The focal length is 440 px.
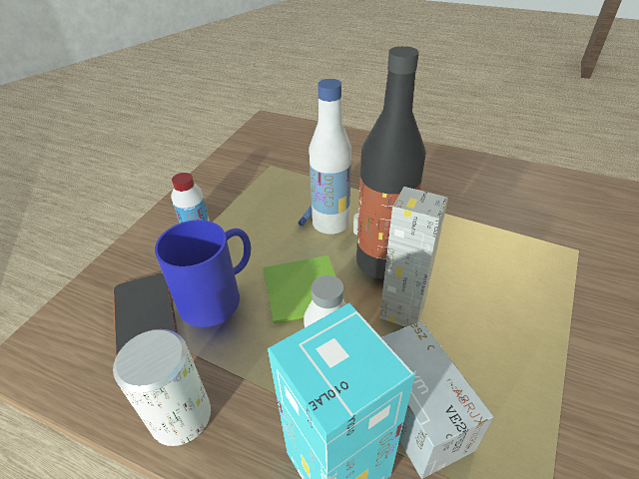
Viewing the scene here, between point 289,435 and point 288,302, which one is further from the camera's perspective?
point 288,302

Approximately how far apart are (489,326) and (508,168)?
37.8cm

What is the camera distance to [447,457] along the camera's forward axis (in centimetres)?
41.9

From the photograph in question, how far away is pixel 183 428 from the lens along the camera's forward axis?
1.442ft

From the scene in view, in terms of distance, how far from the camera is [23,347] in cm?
55.5

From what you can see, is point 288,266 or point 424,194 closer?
point 424,194

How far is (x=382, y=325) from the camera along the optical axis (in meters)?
0.564

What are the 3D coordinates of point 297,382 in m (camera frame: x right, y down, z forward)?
(-0.015, 0.097, 0.298)

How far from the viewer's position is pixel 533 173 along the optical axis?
2.631 feet

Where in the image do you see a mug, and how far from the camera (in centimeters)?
(206,281), 51.6 centimeters

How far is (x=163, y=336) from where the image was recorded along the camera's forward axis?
0.416 m

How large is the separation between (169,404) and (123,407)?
0.420ft

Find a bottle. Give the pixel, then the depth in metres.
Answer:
(329, 163), 0.602 metres

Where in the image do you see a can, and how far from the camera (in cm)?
(163, 386), 38.4 cm

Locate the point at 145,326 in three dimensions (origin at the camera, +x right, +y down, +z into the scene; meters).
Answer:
(-0.222, 0.112, 0.562)

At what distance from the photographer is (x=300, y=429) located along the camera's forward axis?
1.111 feet

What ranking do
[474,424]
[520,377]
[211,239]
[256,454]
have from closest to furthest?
[474,424], [256,454], [520,377], [211,239]

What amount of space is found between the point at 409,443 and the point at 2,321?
170.7 cm

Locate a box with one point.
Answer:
[411,254]

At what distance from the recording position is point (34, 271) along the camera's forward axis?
70.00 inches

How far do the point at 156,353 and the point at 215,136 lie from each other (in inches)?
89.88
